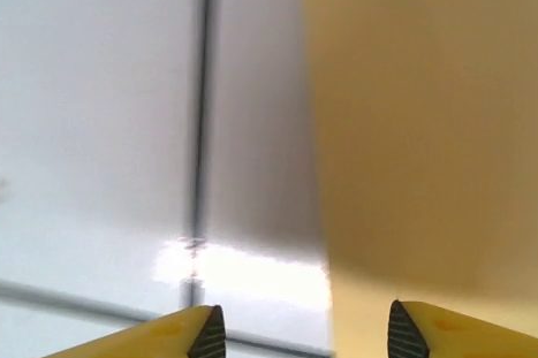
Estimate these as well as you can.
Prompt: From the wrist camera, does the paper at <482, 108> show up left or right of the gripper?
Response: Right

Prompt: Tell me the distance from the viewpoint to the paper at <482, 108>. I need it in centimeters. Round it.
Response: ~10 cm

